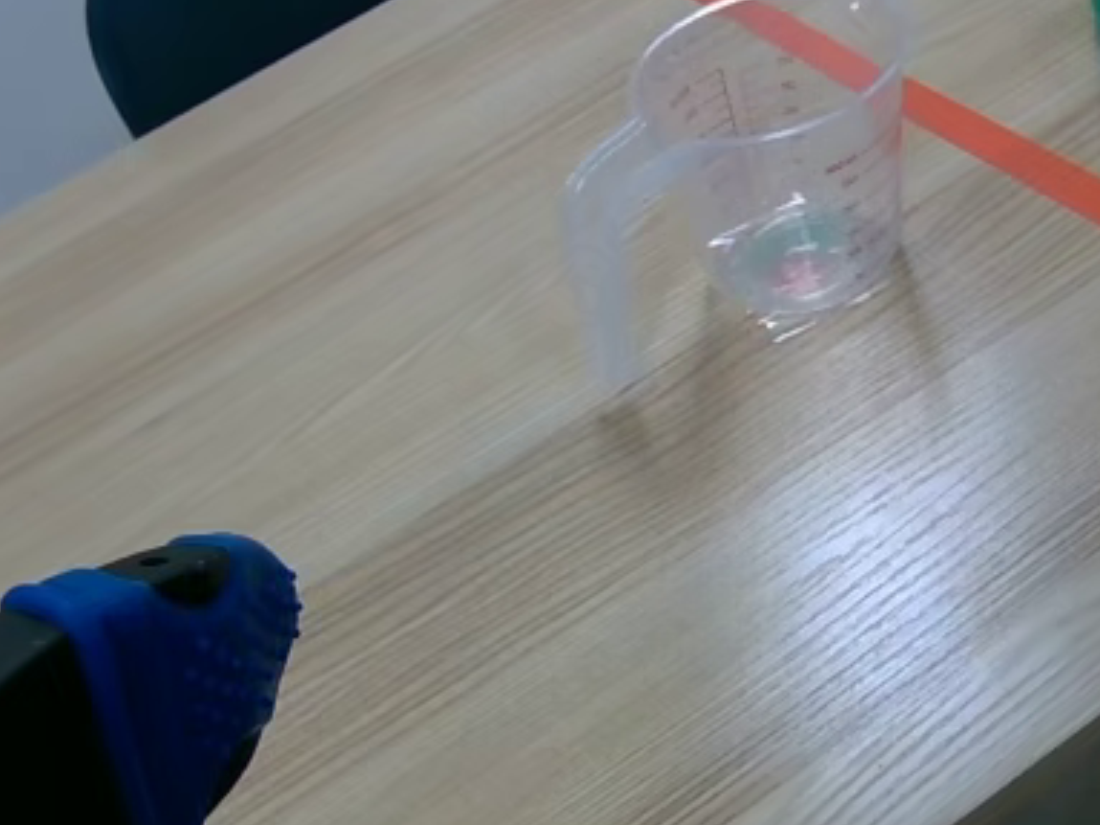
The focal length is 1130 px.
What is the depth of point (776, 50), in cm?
40.1
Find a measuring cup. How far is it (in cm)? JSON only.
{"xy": [774, 150], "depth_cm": 34.9}
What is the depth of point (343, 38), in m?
0.651
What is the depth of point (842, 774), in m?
0.305
